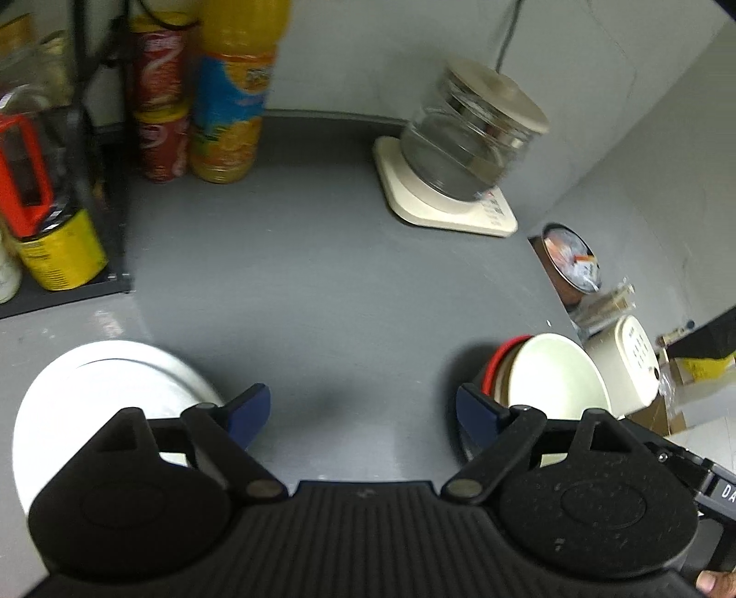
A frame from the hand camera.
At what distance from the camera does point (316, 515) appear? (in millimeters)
52
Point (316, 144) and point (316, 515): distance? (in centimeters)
46.5
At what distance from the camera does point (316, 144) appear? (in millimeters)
432
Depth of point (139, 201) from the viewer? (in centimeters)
30.2
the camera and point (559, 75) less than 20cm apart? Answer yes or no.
No.
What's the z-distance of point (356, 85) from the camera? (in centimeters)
38.3
